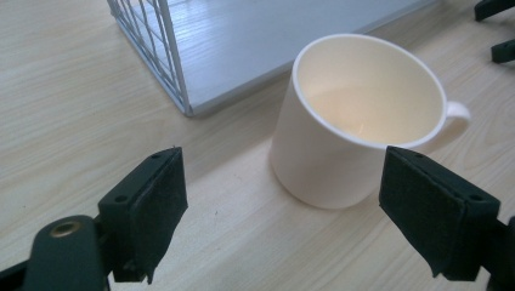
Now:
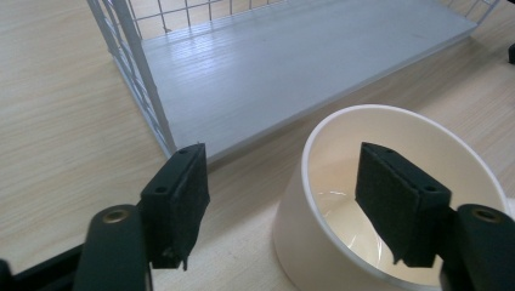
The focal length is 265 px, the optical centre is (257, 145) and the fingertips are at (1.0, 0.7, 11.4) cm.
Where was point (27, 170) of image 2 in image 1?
[51, 116]
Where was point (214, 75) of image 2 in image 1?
[211, 33]
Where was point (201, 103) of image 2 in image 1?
[201, 56]
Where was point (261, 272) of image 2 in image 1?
[262, 187]
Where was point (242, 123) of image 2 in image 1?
[238, 71]
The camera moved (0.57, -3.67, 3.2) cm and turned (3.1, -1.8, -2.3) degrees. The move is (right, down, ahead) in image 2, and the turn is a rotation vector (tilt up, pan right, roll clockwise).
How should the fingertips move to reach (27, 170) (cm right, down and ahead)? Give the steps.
Same point in image 1: (51, 116)
Lens distortion: small
With the camera's turn undone = (51, 116) rotated by (-3.1, 1.8, 2.3) degrees = (66, 123)
Shift in y = 123 - 170 = -47 px
Pixels from centre = 123 - 145 = -22 px
Depth = (focal length * move down - pixels from centre * move ahead) / shift = (265 * (-3.67) - (-22) * 3.2) / (-47) = (-972.55 - (-70.4)) / (-47) = -902.15 / (-47) = 19.2 cm
Right of the camera ~ -16.9 cm
Down from the camera ~ 1.8 cm
Offset = (right, down, depth) - fingertips = (-16.9, 1.8, 19.2) - (1.0, 0.7, 11.4) = (-17.9, 1.1, 7.8) cm
Between the fingers? no
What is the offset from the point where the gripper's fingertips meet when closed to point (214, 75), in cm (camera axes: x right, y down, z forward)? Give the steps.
Same point in image 1: (211, 33)
Lens distortion: small
With the camera's turn undone = (211, 33) rotated by (-3.1, 1.8, 2.3) degrees = (225, 48)
Shift in y = 48 - 75 = -27 px
Pixels from centre = 48 - 145 = -97 px
Depth = (focal length * move down - pixels from centre * move ahead) / shift = (265 * (-3.67) - (-97) * 3.2) / (-27) = (-972.55 - (-310.4)) / (-27) = -662.15 / (-27) = 24.5 cm
Right of the camera = (x - centre x) * depth / focal length = (214 - 257) * 24.5 / 265 = -4.0 cm
Down from the camera = (y - centre y) * depth / focal length = (75 - 145) * 24.5 / 265 = -6.5 cm
Offset = (right, down, depth) - fingertips = (-4.0, -6.5, 24.5) - (1.0, 0.7, 11.4) = (-5.0, -7.2, 13.1) cm
Between the fingers? no
